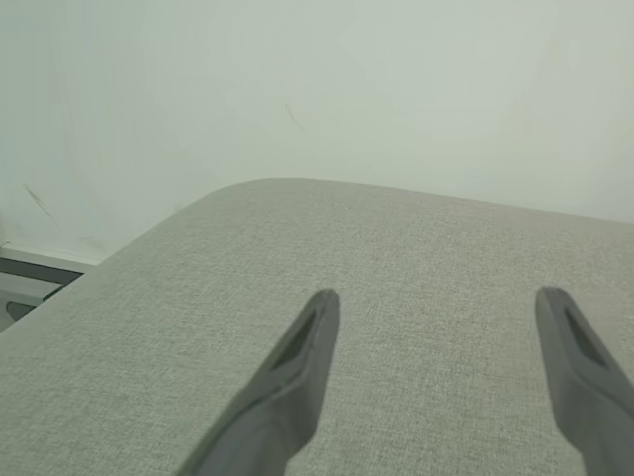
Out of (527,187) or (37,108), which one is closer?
(527,187)

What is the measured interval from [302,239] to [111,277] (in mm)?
135

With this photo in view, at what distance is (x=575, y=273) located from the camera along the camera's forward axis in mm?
311

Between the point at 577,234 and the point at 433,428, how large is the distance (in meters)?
0.246

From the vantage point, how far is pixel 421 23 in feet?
1.837

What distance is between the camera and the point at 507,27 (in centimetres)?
52.5

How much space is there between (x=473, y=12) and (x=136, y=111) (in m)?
0.478

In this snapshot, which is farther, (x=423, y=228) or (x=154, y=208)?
(x=154, y=208)

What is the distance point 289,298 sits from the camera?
31.7 centimetres

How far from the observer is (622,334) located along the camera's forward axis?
249 mm

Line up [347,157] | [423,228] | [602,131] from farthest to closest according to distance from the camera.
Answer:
1. [347,157]
2. [602,131]
3. [423,228]

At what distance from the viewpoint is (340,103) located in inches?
25.00

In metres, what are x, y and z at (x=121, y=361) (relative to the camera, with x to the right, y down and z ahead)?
(-0.106, 0.069, 0.288)

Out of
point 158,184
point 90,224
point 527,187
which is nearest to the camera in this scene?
point 527,187

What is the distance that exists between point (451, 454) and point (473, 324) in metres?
0.092

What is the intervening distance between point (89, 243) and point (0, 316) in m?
0.191

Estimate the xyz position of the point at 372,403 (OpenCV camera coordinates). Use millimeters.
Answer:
(27, 82, 233)

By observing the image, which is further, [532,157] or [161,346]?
[532,157]

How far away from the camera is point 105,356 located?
11.54 inches

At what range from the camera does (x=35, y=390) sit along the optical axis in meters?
0.277

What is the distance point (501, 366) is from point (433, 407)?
47mm

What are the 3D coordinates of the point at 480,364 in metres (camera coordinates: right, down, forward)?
(0.087, 0.068, 0.245)

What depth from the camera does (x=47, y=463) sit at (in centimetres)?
23.1
